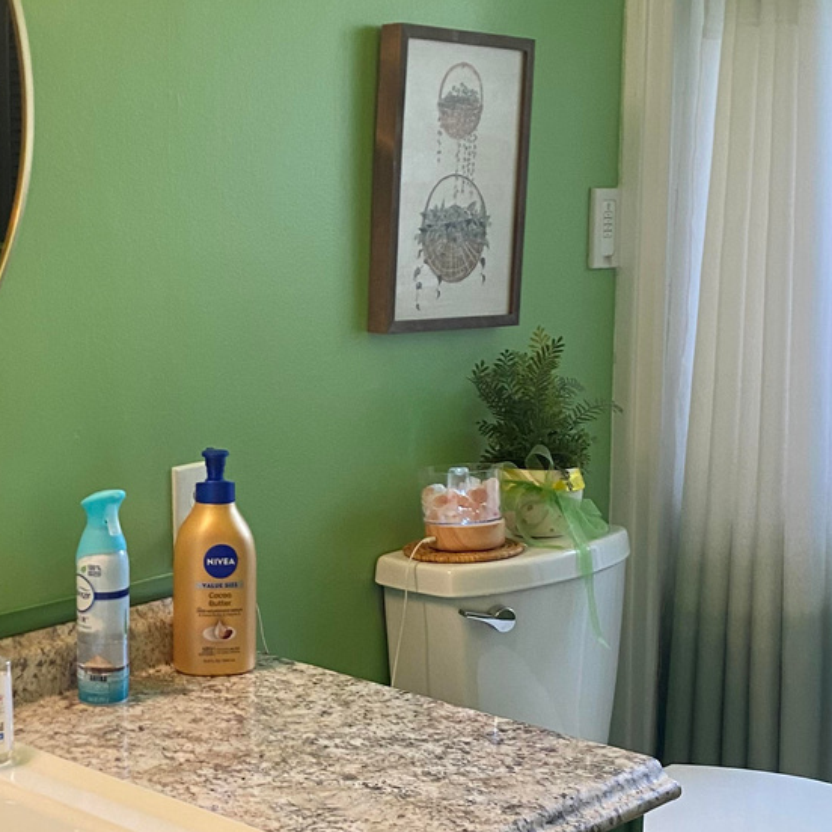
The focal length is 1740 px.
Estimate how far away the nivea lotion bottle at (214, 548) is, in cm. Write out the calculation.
Opposite edges: (214, 448), (214, 676)
True size ≈ 25.2 cm
Size in the image = 676 − 448 = 228 px
Depth = focal length × true size ÷ size in the image = 1740 × 25.2 ÷ 228 = 192.3 cm
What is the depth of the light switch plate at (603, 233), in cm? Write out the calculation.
Opposite edges: (605, 187), (603, 268)
True size ≈ 12.5 cm
Size in the image = √((605 − 603)² + (268 − 187)²) = 81 px
Depth = focal length × true size ÷ size in the image = 1740 × 12.5 ÷ 81 = 268.5 cm
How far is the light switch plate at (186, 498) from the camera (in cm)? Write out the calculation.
Opposite edges: (172, 467), (172, 540)
True size ≈ 8.6 cm
Size in the image = 540 − 467 = 73 px
Depth = focal length × true size ÷ size in the image = 1740 × 8.6 ÷ 73 = 205.0 cm
